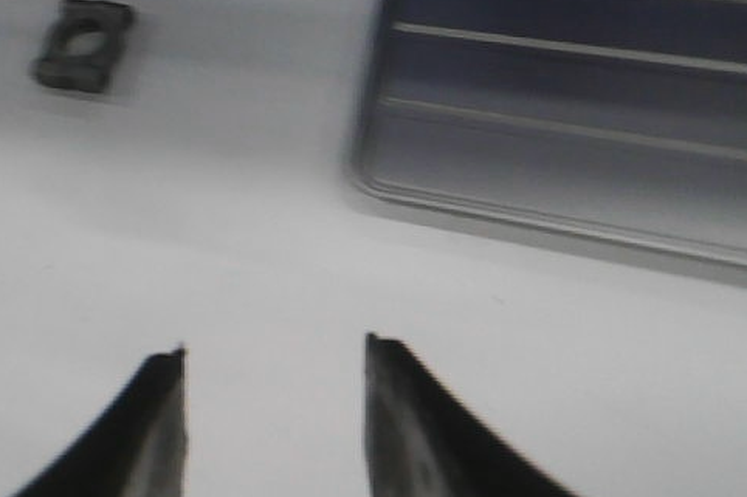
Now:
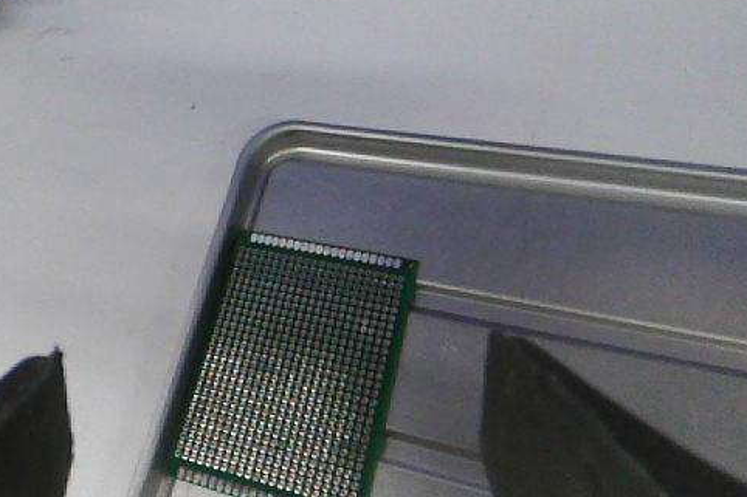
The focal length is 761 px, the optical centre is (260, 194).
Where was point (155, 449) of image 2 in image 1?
[351, 131]
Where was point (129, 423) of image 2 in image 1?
[325, 124]
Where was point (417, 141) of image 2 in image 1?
out of view
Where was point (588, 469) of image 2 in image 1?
on the gripper
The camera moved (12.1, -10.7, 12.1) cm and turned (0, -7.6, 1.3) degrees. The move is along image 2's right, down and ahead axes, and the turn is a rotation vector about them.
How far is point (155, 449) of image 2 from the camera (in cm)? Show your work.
Same point in image 1: (351, 131)
Lens distortion: small
Corrected for the turn = (351, 131) rotated by (0, 7.6, -1.3) degrees = (454, 126)
Parallax in y = 126 - 449 = -323 px
Pixels from centre = 126 - 194 = -68 px
Depth = (focal length · move down - pixels from centre · move ahead) / parallax = (761 · (-10.7) - (-68) · 12.1) / (-323) = (-8142.7 - (-822.8)) / (-323) = -7319.9 / (-323) = 22.7 cm
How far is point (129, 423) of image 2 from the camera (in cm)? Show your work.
Same point in image 1: (325, 124)
Lens distortion: small
Corrected for the turn = (325, 124) rotated by (0, 7.6, -1.3) degrees = (427, 120)
Parallax in y = 120 - 423 = -303 px
Pixels from centre = 120 - 194 = -74 px
Depth = (focal length · move down - pixels from centre · move ahead) / parallax = (761 · (-10.7) - (-74) · 12.1) / (-303) = (-8142.7 - (-895.4)) / (-303) = -7247.3 / (-303) = 23.9 cm
